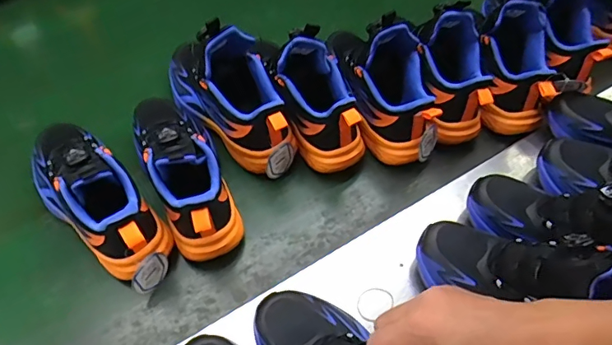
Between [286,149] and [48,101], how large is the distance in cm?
36.5

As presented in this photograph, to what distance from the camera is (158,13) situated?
0.941 m

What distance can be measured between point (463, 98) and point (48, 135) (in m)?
0.512

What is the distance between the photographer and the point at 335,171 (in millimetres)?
611

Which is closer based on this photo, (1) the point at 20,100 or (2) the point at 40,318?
(2) the point at 40,318

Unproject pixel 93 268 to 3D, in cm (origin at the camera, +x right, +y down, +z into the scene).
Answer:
(-24.4, 11.0, 55.3)

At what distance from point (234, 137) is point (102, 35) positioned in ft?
1.657

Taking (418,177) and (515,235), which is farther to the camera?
(418,177)

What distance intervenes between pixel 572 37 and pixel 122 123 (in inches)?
26.27

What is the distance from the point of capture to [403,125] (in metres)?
0.579

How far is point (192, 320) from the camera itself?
0.512 m

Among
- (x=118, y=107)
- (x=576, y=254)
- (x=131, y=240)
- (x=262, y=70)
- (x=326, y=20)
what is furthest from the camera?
(x=326, y=20)

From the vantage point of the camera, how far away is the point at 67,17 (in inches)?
35.69

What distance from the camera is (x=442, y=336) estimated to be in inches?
11.96

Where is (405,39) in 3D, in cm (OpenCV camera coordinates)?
(12.3, -16.6, 59.0)

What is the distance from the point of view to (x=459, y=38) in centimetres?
61.7

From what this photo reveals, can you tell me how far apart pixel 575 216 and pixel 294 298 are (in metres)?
0.284

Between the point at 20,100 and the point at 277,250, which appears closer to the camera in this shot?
the point at 277,250

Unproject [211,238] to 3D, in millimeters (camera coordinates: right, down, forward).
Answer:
(-102, 71, 518)

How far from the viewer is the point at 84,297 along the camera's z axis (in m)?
0.533

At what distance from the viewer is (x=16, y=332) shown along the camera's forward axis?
1.676 feet

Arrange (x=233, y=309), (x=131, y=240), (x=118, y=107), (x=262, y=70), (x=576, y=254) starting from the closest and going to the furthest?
1. (x=576, y=254)
2. (x=131, y=240)
3. (x=233, y=309)
4. (x=262, y=70)
5. (x=118, y=107)

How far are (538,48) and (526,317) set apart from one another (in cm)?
46.0
